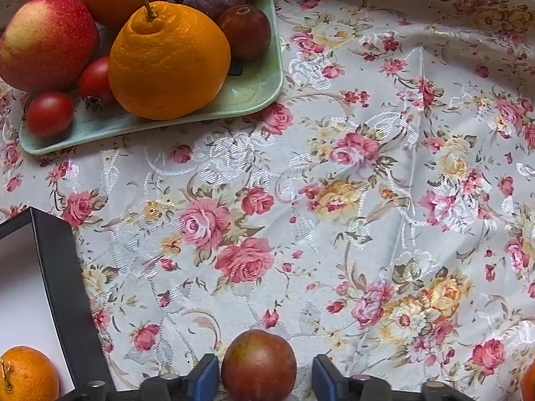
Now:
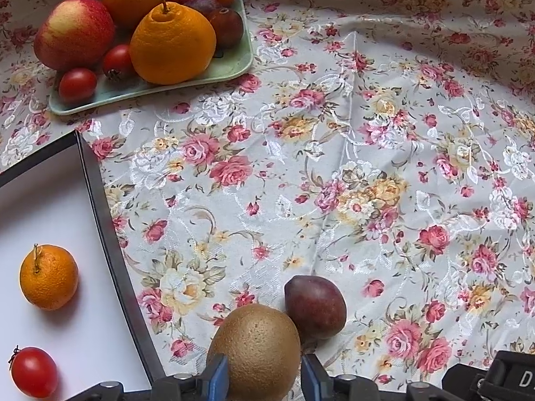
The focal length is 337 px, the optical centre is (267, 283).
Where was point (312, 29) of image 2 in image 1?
[365, 40]
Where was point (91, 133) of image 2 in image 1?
[67, 182]
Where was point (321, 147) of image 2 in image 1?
[369, 228]
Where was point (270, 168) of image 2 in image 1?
[298, 259]
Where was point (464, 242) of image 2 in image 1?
[520, 358]
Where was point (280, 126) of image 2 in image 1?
[316, 193]
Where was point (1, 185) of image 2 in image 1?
out of view
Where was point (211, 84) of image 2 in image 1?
[224, 119]
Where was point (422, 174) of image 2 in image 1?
[490, 268]
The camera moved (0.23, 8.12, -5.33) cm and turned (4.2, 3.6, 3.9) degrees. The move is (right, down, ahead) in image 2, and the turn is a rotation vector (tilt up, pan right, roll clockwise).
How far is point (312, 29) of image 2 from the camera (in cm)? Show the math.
Match in image 1: (365, 40)
Lens distortion: too large to triangulate
Depth by eye ~ 24.6 cm
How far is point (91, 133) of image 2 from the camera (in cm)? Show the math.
Match in image 1: (67, 182)
Lens distortion: too large to triangulate
Depth by eye ~ 22.7 cm
